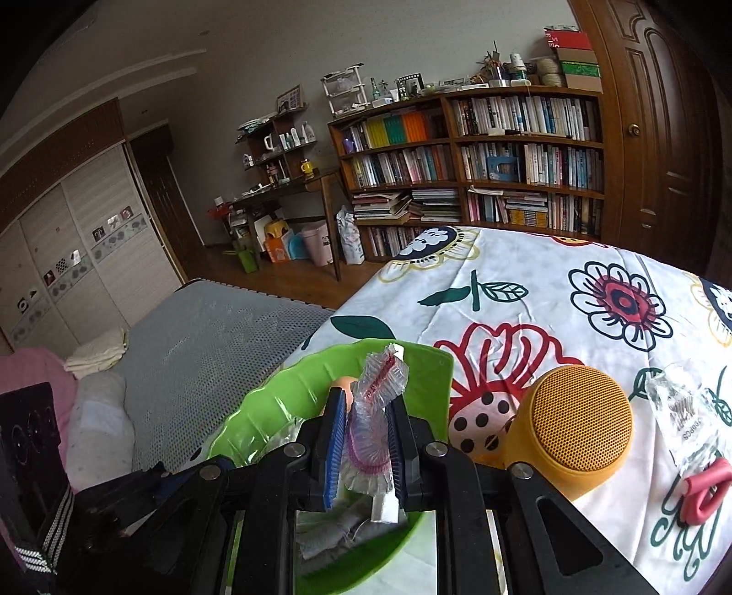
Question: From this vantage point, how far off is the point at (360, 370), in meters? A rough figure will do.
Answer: Estimated at 0.25 m.

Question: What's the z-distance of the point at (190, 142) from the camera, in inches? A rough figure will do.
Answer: The depth is 109 in.

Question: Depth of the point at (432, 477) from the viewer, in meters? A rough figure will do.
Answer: Roughly 0.07 m from the viewpoint.

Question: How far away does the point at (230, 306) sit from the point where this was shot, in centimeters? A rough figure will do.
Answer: The camera is 124 cm from the point at (230, 306).

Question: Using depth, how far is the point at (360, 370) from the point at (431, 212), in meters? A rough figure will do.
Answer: The distance is about 1.56 m.

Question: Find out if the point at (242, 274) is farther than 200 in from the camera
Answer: no

